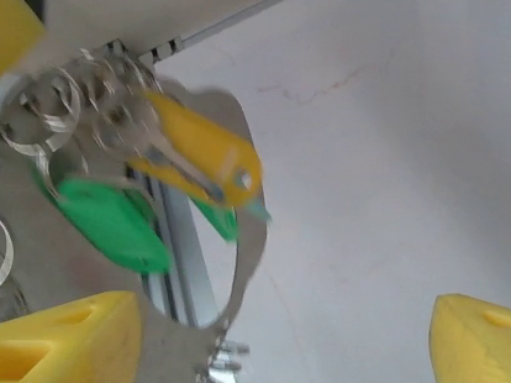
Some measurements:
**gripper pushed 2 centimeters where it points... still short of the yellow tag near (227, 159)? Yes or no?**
Yes.

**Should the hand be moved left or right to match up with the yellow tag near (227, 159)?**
left

